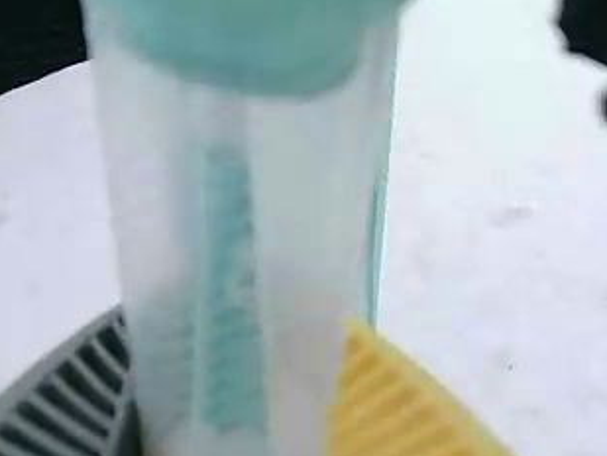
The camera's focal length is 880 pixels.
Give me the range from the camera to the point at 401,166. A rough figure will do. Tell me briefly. Looking through the camera, the point at 401,166 is about 43 centimetres away.
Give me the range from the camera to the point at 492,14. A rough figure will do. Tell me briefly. Looking through the camera, the point at 492,14 is about 55 centimetres away.
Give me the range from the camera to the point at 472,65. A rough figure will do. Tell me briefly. Looking through the camera, the point at 472,65 is about 50 centimetres away.
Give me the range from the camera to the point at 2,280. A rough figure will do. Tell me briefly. Looking through the camera, the point at 2,280 is about 39 centimetres away.
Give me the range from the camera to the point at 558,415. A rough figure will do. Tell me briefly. Looking through the camera, the point at 558,415 is about 30 centimetres away.
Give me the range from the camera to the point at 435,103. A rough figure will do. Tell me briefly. Looking through the camera, the point at 435,103 is about 47 centimetres away.
